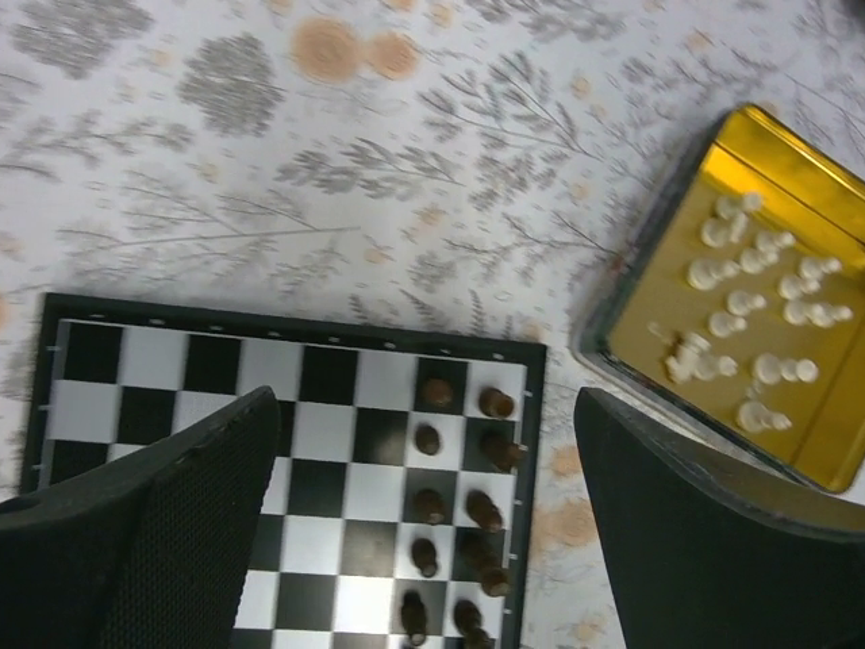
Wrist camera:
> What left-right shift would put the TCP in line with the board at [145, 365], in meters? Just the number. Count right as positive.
-0.15
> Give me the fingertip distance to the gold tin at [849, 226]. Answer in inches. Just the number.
14
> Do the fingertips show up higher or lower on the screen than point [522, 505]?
higher
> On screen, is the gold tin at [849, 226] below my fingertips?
no
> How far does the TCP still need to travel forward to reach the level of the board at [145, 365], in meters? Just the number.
0.11
